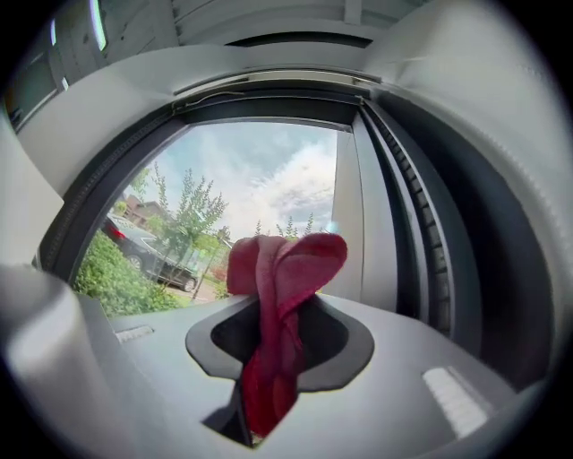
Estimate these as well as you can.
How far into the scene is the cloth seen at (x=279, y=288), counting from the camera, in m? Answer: 0.089 metres.
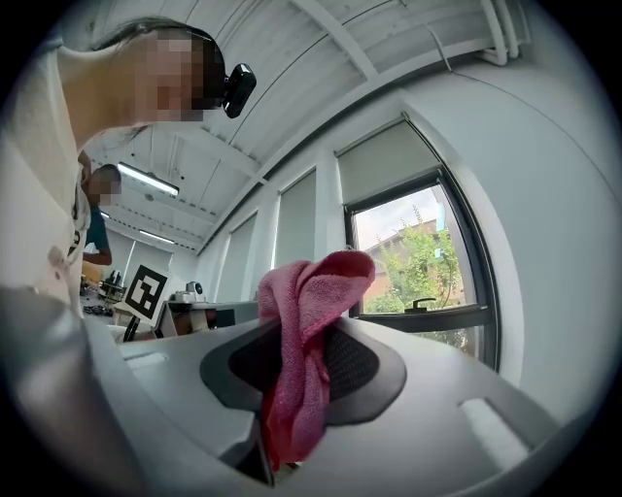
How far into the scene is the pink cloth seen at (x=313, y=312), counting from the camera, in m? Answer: 0.086 metres.
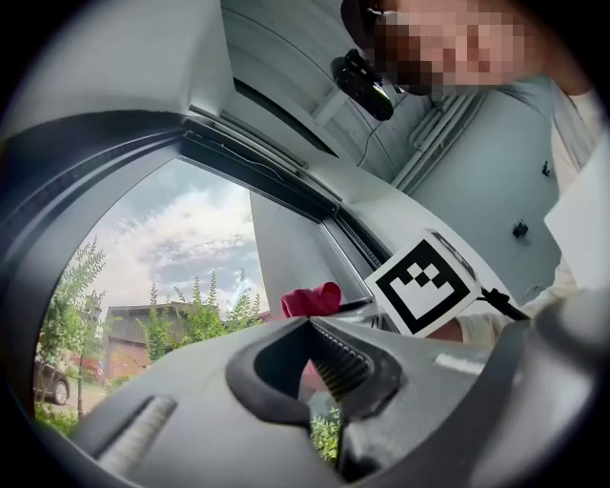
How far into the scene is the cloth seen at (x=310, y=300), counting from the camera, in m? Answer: 0.197 metres.
